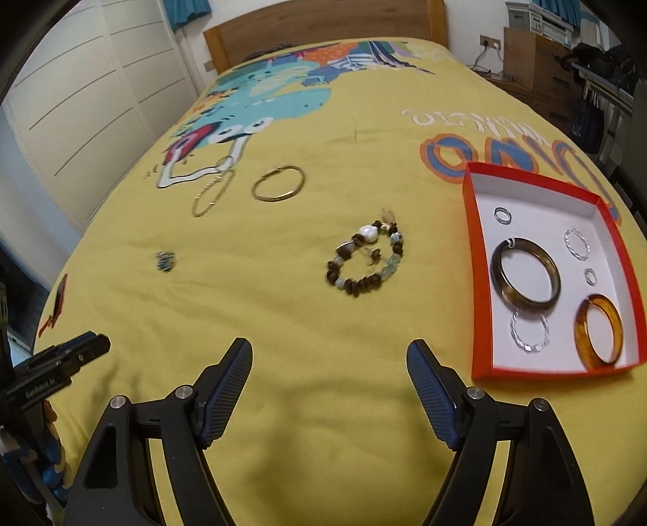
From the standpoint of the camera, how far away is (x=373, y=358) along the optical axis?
6.40 inches

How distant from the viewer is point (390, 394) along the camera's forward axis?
0.15 metres

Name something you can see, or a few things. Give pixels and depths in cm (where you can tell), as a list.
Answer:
- red lid (56,304)
- dark bangle (525,273)
- red box (477,307): 15.9 cm
- amber bangle (598,331)
- beaded stone bracelet (366,259)

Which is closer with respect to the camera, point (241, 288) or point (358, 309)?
point (358, 309)

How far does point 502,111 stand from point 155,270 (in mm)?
721

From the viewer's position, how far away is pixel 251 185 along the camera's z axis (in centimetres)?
30.6

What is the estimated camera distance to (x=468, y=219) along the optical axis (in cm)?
20.5

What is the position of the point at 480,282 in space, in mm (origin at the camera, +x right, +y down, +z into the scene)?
(111, 4, 159)

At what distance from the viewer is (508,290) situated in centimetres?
16.3

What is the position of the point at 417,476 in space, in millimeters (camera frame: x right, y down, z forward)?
(56, 126, 113)

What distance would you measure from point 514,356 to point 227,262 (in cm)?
27.1

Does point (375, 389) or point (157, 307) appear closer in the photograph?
point (375, 389)

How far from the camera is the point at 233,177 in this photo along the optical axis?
1.080 feet

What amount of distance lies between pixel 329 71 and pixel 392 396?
3.328 feet

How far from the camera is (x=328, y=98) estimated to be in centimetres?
47.7

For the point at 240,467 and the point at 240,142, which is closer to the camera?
the point at 240,467

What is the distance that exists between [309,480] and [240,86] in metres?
1.32

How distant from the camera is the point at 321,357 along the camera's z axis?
0.17m
